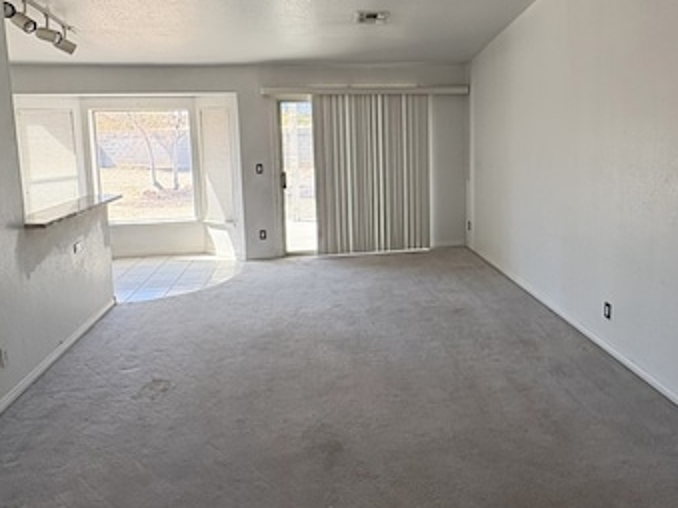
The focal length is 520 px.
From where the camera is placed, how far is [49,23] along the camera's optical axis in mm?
4425

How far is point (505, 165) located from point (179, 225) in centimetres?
447

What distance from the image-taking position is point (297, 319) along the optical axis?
14.1ft

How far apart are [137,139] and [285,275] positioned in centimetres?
295

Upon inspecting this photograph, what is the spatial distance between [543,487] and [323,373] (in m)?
1.49

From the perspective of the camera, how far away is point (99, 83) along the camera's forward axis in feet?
20.6

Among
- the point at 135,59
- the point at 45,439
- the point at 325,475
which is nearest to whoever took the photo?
the point at 325,475

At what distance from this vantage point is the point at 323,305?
4630 mm

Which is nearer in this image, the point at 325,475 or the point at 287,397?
the point at 325,475

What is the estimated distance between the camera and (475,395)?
2869mm

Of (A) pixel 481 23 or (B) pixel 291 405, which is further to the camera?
(A) pixel 481 23

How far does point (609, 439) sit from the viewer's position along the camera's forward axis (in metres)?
2.37

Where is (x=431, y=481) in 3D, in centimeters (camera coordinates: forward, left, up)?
(223, -40, -90)

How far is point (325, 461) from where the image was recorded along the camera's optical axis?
7.97 ft

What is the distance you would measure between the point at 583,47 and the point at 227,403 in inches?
119

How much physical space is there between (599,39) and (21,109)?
663 cm

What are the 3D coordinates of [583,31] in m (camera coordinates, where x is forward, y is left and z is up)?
(3.02, -1.61, 1.46)

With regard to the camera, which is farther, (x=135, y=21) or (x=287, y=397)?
(x=135, y=21)

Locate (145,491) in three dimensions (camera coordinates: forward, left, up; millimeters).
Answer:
(2359, 739, -910)

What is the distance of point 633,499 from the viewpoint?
199 centimetres

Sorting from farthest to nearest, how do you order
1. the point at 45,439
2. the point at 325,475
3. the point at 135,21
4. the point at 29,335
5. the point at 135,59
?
the point at 135,59
the point at 135,21
the point at 29,335
the point at 45,439
the point at 325,475

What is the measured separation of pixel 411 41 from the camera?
493cm

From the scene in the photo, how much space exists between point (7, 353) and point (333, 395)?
1.73m
